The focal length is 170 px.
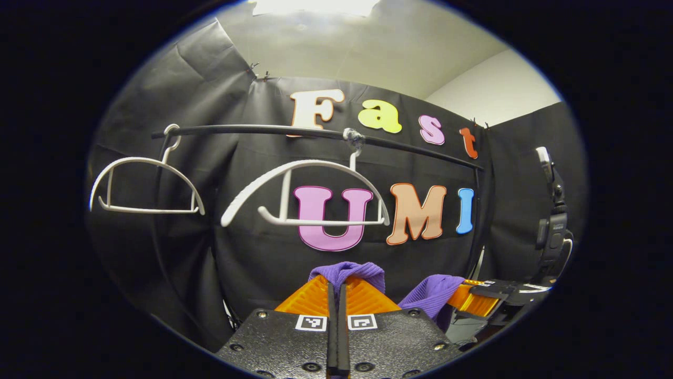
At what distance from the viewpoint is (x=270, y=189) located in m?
0.60

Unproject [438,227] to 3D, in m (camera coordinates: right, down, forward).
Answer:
(0.481, 0.182, 0.674)

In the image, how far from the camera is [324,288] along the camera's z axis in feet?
0.34

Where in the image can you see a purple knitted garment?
[347, 270]

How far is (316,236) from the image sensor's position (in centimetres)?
60.6

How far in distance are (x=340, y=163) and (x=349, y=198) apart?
0.17 metres

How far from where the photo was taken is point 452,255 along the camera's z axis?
0.63m

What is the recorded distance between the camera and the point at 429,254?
647mm

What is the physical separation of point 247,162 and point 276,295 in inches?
24.69

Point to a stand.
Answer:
(245, 129)

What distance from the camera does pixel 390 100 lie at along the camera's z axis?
77.0 centimetres

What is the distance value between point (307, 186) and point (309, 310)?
1.890ft

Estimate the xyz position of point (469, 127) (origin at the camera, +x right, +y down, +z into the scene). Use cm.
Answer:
(99.4, -56.2, 87.1)

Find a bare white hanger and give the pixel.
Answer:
(304, 195)

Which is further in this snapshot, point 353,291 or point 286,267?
point 286,267

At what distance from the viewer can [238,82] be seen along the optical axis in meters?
0.54

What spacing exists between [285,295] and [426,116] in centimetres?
126.8

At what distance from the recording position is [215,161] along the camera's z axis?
49.5cm

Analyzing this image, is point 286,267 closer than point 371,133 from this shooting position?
Yes

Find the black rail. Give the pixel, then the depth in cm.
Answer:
[315,131], 25.7 cm

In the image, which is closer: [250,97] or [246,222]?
[246,222]
